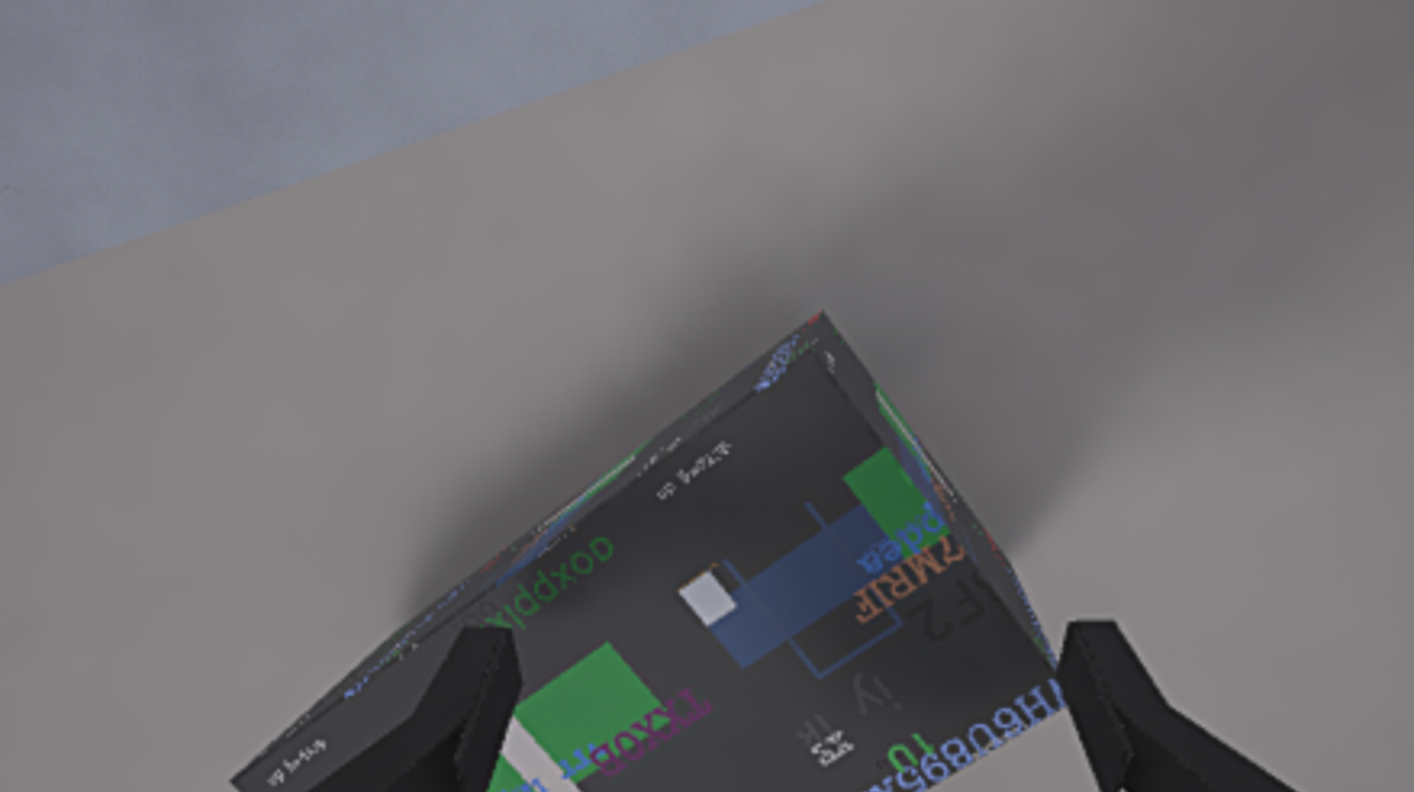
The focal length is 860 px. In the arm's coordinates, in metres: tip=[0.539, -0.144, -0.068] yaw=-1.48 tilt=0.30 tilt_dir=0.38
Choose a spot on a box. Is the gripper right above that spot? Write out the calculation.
Box: pixel (707, 655)
Spot straight below the gripper: (795, 624)
Error right in the image ≈ -0.018 m
Error up in the image ≈ -0.007 m
Image right, in the arm's axes = (cos(yaw), sin(yaw)) = (cos(-1.48), sin(-1.48)) = (0.091, -0.996)
Image up, in the arm's axes = (-sin(yaw), cos(yaw)) = (0.996, 0.091)
Move = error right × image right + error up × image up = -0.018 × (0.091, -0.996) + (-0.007) × (0.996, 0.091) = (-0.009, 0.017) m
Goal = tip + move = (0.539, -0.144) + (-0.009, 0.017) = (0.530, -0.127) m
Length of the move = √((-0.009)² + 0.017²) = 0.019 m
Lined up (within 0.02 m)? 0.019 < 0.02, so yes
